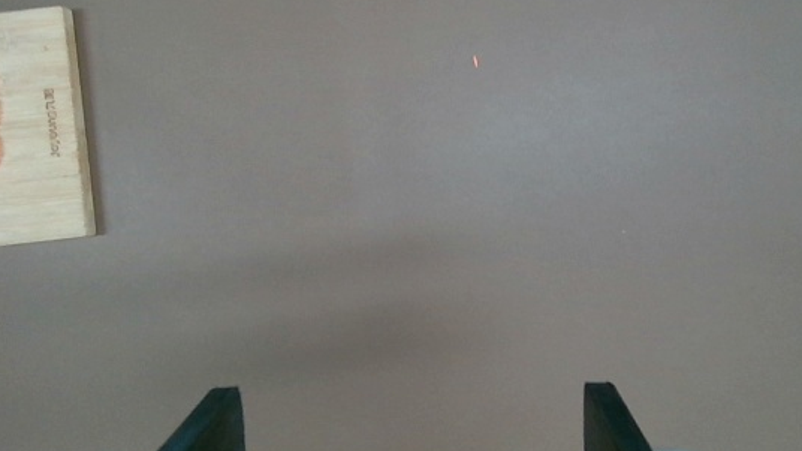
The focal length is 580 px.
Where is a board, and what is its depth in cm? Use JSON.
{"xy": [32, 189], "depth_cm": 58.5}
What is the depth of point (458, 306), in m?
0.592
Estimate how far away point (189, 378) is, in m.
0.599
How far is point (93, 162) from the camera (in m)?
0.599
